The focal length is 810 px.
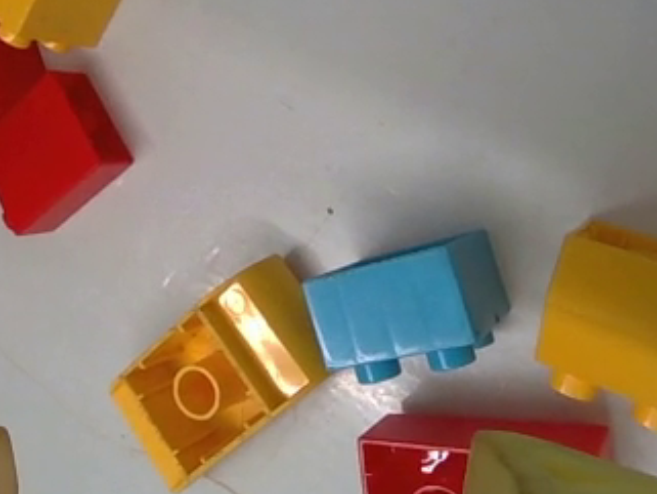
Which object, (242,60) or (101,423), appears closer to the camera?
(242,60)

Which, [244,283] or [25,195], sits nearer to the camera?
[244,283]

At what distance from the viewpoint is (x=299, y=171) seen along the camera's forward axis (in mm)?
201

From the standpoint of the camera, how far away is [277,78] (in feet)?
0.656

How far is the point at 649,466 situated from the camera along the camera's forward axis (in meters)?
0.177

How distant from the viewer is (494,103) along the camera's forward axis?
0.180 metres

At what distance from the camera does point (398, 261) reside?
16.0 cm

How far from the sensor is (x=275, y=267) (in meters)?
0.197

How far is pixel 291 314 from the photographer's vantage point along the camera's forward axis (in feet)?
0.629

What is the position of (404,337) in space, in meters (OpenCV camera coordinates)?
(0.014, 0.017, 0.161)

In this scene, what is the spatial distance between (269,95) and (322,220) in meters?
0.034

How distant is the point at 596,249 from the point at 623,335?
0.051 ft

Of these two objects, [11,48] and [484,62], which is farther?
[11,48]

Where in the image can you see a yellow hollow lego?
(217, 372)

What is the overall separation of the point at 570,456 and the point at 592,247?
64 mm

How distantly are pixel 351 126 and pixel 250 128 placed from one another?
0.091ft

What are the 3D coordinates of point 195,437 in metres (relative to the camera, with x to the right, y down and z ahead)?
(-0.033, 0.046, 0.197)

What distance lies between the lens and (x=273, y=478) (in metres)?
0.214
